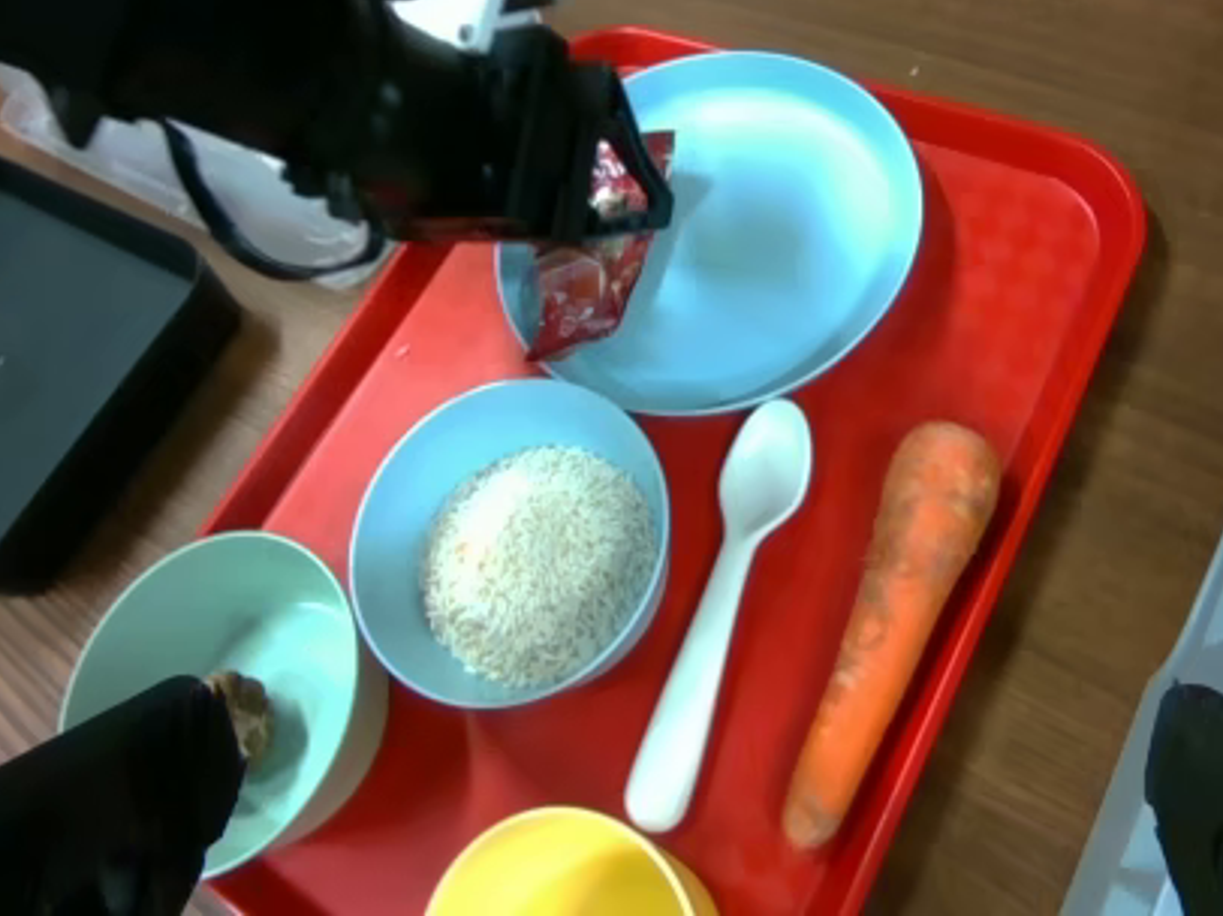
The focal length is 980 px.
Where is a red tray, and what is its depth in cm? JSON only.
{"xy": [980, 354], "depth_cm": 38.0}
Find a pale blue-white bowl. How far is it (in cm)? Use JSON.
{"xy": [510, 417], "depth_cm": 38.0}
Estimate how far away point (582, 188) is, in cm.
32.4
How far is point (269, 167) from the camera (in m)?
0.458
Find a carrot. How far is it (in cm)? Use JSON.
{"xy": [941, 483], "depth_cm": 32.6}
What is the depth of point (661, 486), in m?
0.351
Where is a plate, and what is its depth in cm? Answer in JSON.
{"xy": [787, 248], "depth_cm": 41.9}
